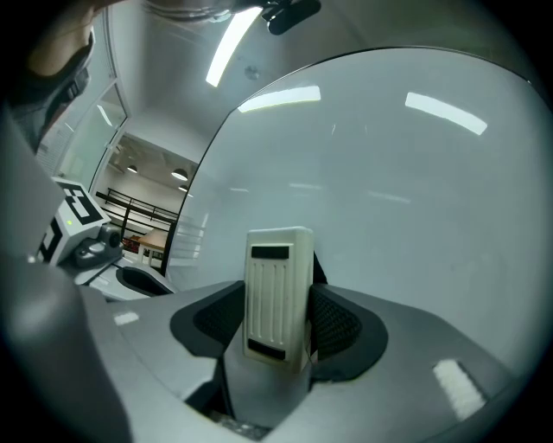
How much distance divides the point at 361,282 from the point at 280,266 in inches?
2.97

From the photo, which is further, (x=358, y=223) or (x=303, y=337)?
(x=358, y=223)

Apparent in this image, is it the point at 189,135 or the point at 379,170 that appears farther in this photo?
the point at 189,135

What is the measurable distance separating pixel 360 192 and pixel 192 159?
2966mm

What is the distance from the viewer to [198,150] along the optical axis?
221.3 cm

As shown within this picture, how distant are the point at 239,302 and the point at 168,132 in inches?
125.96

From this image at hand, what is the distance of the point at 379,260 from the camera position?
0.094 meters

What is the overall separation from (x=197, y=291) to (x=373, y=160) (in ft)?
0.635

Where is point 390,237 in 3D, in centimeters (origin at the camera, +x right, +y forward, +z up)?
(9.7, 9.3, -1.6)

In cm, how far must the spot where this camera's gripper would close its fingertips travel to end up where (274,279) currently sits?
2.2

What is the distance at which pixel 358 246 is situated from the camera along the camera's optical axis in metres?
0.108

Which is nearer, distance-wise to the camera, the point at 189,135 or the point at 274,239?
the point at 274,239

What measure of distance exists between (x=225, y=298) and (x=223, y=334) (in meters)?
0.025

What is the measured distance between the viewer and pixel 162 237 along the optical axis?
1.514 metres

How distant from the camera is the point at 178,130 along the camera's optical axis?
6.163 feet

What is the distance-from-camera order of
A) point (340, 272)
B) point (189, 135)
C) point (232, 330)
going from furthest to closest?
point (189, 135) > point (340, 272) > point (232, 330)

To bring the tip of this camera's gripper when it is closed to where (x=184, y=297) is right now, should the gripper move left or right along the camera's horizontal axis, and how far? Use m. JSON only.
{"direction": "left", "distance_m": 0.046}

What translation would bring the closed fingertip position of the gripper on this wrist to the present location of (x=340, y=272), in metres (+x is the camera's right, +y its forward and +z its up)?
(0.064, 0.002, 0.004)

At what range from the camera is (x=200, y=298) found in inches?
2.38

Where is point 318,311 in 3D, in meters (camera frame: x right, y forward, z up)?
(0.026, 0.074, -0.061)

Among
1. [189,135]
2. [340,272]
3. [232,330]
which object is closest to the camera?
[232,330]

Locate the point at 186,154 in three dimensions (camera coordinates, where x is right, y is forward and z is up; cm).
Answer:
(-180.3, 209.0, 127.1)

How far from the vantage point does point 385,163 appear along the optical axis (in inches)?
4.22

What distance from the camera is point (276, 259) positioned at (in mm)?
90

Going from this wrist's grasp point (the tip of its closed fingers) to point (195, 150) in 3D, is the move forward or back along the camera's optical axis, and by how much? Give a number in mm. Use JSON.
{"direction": "forward", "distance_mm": 2076}

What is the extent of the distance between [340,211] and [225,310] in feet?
0.425
